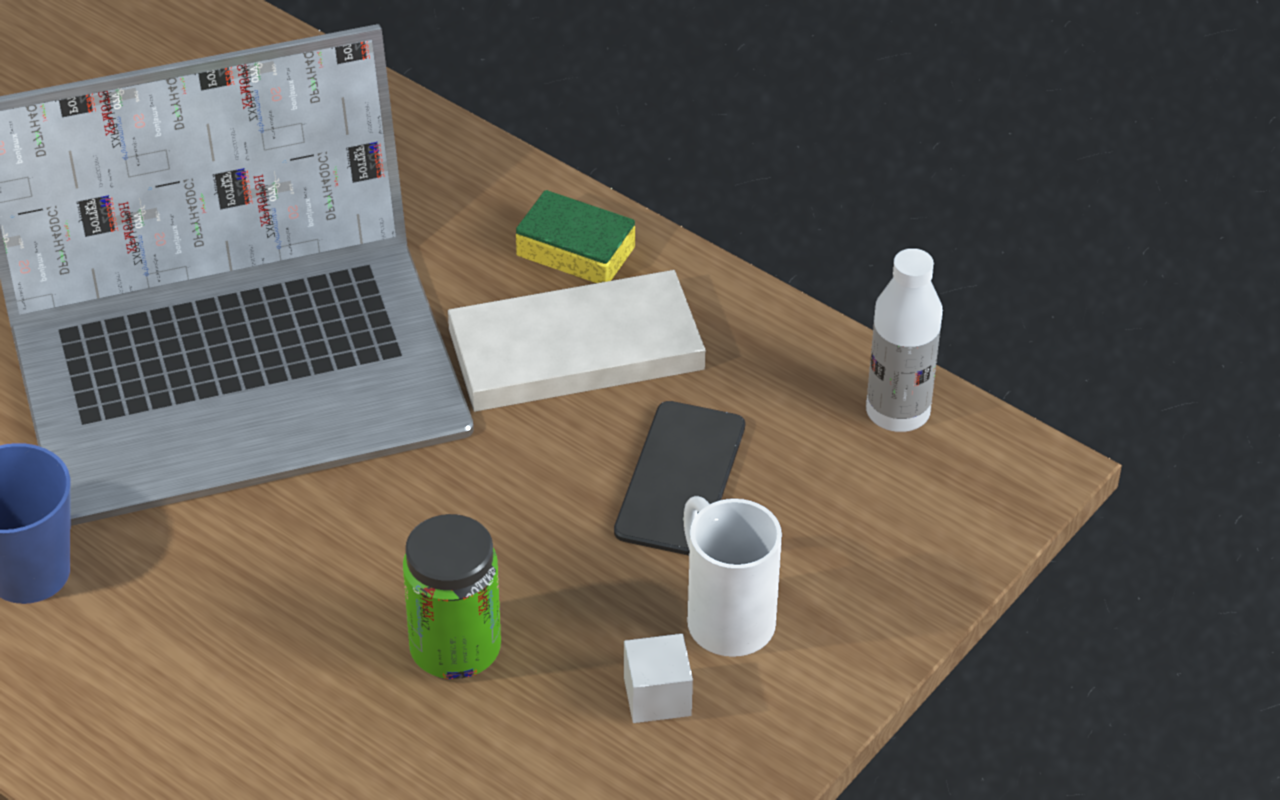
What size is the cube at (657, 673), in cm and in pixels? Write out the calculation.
True size ≈ 6.0 cm
Edges: (653, 637), (663, 718)
Size in the image = √((663 - 653)² + (718 - 637)²) = 82 px
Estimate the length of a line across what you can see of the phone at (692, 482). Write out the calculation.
True size ≈ 7.4 cm
Edges: (637, 462), (722, 493)
Size in the image = √((722 - 637)² + (493 - 462)²) = 90 px
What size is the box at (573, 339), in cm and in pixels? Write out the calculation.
True size ≈ 19.5 cm
Edges: (459, 361), (692, 318)
Size in the image = √((692 - 459)² + (361 - 318)²) = 237 px
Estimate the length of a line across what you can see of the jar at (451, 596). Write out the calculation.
True size ≈ 6.7 cm
Edges: (405, 598), (498, 594)
Size in the image = √((498 - 405)² + (598 - 594)²) = 93 px
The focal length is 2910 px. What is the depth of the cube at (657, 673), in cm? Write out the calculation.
Depth = focal length · true size / size in the image = 2910 · 6.0 / 82 = 212.9 cm
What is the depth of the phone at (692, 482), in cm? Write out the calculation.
Depth = focal length · true size / size in the image = 2910 · 7.4 / 90 = 239.3 cm
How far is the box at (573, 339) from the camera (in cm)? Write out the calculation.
Depth = focal length · true size / size in the image = 2910 · 19.5 / 237 = 239.4 cm
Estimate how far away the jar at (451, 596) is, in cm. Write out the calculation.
Depth = focal length · true size / size in the image = 2910 · 6.7 / 93 = 209.6 cm
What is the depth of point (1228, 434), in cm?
361.5
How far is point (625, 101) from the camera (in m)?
4.036
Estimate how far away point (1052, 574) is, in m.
3.458
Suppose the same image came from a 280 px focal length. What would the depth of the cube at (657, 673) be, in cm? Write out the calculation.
Depth = focal length · true size / size in the image = 280 · 6.0 / 82 = 20.5 cm
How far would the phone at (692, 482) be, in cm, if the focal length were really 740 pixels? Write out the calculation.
Depth = focal length · true size / size in the image = 740 · 7.4 / 90 = 60.8 cm
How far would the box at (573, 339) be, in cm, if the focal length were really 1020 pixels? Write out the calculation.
Depth = focal length · true size / size in the image = 1020 · 19.5 / 237 = 83.9 cm
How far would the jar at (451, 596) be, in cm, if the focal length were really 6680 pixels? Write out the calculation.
Depth = focal length · true size / size in the image = 6680 · 6.7 / 93 = 481.2 cm
